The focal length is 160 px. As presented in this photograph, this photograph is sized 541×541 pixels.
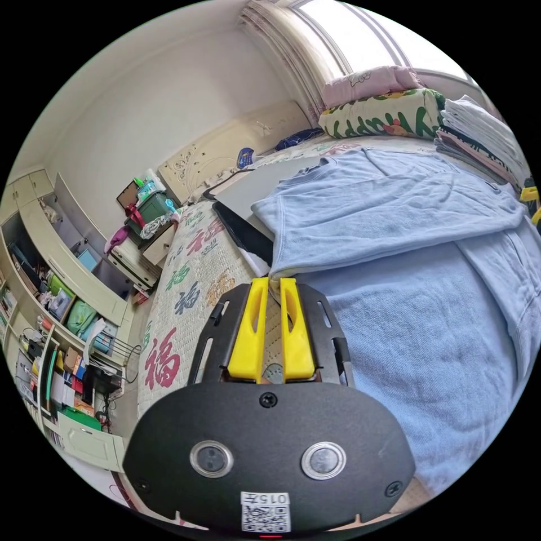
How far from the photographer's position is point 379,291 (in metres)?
0.11

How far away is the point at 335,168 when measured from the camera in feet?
1.09

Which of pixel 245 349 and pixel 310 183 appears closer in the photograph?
pixel 245 349

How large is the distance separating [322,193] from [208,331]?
11.89 inches

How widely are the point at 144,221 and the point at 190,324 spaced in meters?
1.64

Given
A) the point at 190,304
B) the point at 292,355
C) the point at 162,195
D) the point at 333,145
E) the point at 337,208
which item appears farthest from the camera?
the point at 162,195

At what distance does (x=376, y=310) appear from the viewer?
106 millimetres

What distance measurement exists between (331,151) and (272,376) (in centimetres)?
80.2

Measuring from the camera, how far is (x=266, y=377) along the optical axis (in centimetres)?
13.3

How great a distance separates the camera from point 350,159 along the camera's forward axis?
36.4 centimetres

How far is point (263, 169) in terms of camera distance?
33.25 inches

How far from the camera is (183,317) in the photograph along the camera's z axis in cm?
25.9

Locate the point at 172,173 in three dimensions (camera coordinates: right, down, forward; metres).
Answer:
(-1.118, -1.123, 1.308)

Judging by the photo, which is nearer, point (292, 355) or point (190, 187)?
point (292, 355)

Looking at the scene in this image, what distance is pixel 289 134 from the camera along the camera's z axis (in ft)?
4.97

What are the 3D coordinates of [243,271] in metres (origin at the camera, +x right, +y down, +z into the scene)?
(-0.049, -0.007, 0.249)

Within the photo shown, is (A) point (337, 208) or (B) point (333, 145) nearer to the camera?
(A) point (337, 208)

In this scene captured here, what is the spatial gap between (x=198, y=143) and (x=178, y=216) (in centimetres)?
94.4

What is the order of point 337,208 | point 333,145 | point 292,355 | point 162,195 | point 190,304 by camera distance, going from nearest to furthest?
point 292,355 < point 337,208 < point 190,304 < point 333,145 < point 162,195

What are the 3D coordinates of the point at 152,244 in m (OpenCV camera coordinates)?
(-1.121, -0.289, 1.191)

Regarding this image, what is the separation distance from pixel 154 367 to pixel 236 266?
0.799ft

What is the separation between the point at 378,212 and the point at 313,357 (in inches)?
8.17

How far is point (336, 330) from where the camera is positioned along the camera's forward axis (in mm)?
77
